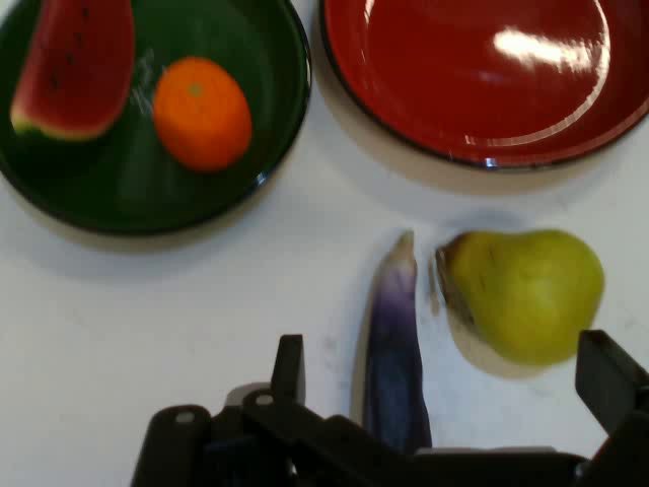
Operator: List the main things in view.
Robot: Green plate, watermelon slice, orange fruit, red plate, eggplant, pear, black gripper
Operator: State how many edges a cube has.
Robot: A cube has twelve edges.
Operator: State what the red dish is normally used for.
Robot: Holding or serving food
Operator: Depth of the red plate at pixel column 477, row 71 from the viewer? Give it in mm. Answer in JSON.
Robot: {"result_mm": 436}
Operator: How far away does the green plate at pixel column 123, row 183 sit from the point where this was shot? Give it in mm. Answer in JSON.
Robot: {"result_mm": 420}
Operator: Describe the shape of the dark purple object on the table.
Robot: Long, narrow and tapered
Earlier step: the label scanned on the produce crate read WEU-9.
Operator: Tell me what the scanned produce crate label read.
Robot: The produce crate label read WEU-9.
